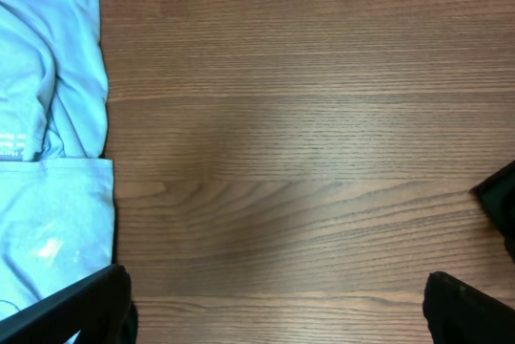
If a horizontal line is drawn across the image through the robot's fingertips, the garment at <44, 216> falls above it.
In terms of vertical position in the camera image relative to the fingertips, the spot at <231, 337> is further down.
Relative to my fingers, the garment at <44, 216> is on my left.
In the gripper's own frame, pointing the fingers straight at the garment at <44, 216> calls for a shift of 23 cm left and 10 cm down.
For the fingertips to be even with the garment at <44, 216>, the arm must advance 18 cm.
